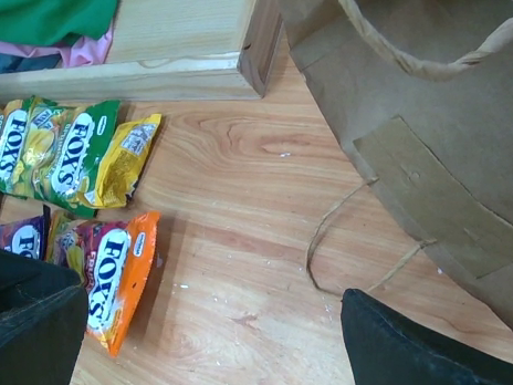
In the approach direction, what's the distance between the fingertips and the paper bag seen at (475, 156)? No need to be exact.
Roughly 16 centimetres.
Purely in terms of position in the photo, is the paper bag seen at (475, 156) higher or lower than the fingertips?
Higher.
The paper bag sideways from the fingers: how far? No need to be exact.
Right: 18 centimetres.
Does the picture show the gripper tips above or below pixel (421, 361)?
Above.
